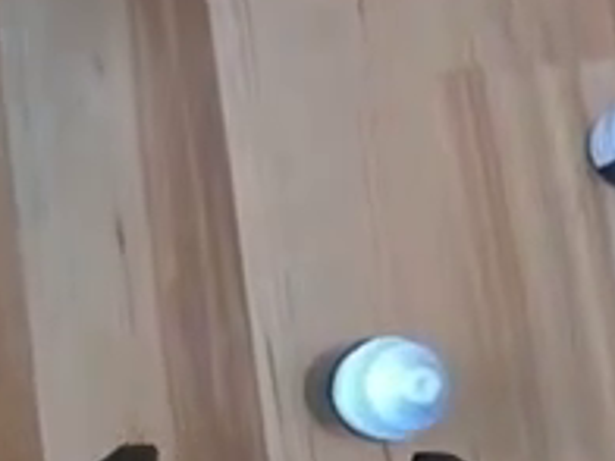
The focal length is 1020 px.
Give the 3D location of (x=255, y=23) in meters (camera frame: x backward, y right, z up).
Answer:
(-0.218, -0.011, 0.043)

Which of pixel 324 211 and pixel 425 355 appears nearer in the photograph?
pixel 425 355

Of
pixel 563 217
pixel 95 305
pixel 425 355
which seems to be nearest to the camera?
pixel 425 355

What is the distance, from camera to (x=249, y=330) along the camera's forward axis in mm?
204

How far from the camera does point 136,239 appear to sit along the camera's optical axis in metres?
0.20

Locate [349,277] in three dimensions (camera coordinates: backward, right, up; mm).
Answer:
(-210, 8, -10)

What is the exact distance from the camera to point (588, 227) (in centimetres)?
22.2

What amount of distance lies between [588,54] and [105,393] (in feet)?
0.41

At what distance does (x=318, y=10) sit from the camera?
8.70 inches

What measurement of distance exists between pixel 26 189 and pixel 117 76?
30 millimetres

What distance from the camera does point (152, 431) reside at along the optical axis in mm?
197

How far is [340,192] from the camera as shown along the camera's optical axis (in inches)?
8.41

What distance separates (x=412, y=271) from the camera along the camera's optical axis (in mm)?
213

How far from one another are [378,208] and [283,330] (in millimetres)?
32

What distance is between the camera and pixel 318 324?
0.680 feet

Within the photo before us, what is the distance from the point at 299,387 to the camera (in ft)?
0.67

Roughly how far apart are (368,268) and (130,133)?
0.06 metres

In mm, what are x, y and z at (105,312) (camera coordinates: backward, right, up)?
(-200, -41, -16)

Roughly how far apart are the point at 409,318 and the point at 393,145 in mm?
36

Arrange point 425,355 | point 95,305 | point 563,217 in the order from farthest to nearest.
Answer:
point 563,217 → point 95,305 → point 425,355

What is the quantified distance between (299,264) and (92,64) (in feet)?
0.19
